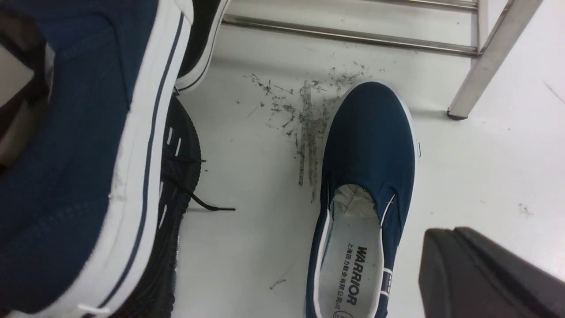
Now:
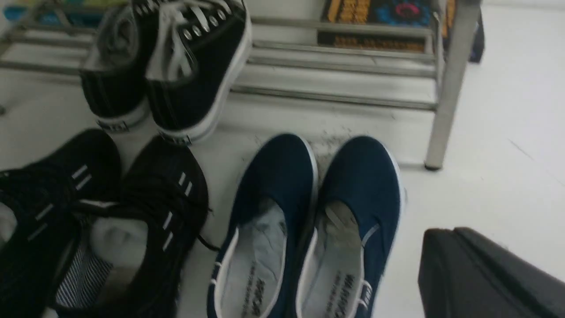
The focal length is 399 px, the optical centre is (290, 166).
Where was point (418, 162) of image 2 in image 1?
[440, 109]
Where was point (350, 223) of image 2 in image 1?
[360, 191]
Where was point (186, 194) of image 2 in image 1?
[176, 154]
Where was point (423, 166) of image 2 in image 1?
[446, 114]
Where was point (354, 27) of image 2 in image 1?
out of view
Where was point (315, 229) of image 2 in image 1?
[327, 210]
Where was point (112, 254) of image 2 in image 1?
hidden
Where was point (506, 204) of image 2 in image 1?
[532, 162]
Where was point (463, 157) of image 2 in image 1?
[489, 104]
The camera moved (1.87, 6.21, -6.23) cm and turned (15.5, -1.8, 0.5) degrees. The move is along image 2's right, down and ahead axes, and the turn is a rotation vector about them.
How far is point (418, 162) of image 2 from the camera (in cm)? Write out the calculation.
Match in image 1: (440, 109)
Lens distortion: small
Corrected for the turn = (440, 109) rotated by (-15.5, 1.8, -0.5) degrees = (454, 216)
Shift in y = 216 − 162 = 54 px
Pixels from centre = 216 − 166 = 50 px
Depth = (focal length × move down − pixels from centre × move ahead) ÷ shift = (399 × 6.21 − 50 × (-6.23)) ÷ 54 = (2477.79 − (-311.5)) ÷ 54 = 2789.29 ÷ 54 = 51.7 cm
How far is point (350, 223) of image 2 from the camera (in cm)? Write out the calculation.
Match in image 1: (360, 191)
Lens distortion: small
Corrected for the turn = (360, 191) rotated by (-15.5, 1.8, -0.5) degrees = (378, 304)
Shift in y = 304 − 223 = 81 px
Pixels from centre = 304 − 166 = 138 px
Depth = (focal length × move down − pixels from centre × move ahead) ÷ shift = (399 × 6.21 − 138 × (-6.23)) ÷ 81 = (2477.79 − (-859.74)) ÷ 81 = 3337.53 ÷ 81 = 41.2 cm
